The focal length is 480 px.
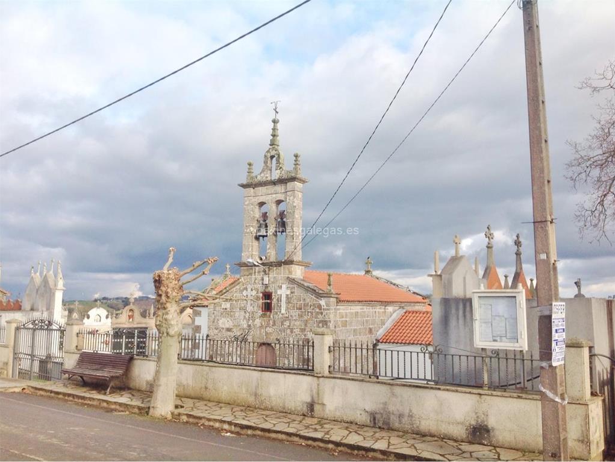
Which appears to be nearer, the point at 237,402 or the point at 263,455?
the point at 263,455

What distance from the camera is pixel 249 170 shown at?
2011 centimetres

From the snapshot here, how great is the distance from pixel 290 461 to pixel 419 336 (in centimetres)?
1202

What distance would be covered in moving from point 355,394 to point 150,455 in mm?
4158

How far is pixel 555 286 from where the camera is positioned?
19.3ft

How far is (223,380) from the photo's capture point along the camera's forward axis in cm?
1212

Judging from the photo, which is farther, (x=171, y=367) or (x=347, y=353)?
(x=347, y=353)

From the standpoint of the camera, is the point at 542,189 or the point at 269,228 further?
the point at 269,228

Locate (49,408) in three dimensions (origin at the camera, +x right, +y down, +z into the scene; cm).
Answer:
(-652, 449, 1213)

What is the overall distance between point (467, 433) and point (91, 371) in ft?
34.6

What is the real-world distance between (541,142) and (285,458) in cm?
642

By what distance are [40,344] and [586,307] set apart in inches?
669

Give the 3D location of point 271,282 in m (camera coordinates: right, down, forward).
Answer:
(-1.44, 2.05, 19.05)

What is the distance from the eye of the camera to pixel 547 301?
5.84m

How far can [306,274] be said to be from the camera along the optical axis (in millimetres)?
22156

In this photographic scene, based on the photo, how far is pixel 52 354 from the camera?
16.9 metres

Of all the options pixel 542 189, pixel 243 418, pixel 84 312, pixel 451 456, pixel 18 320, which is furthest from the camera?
pixel 84 312

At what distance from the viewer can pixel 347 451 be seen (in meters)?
8.60

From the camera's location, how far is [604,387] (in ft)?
27.6

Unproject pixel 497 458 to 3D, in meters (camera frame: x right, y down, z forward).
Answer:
(3.11, 3.70, 7.81)

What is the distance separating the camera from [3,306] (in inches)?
1106

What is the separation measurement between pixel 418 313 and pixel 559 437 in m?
16.1

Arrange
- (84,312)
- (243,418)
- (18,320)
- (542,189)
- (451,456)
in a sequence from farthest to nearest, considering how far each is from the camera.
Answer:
1. (84,312)
2. (18,320)
3. (243,418)
4. (451,456)
5. (542,189)
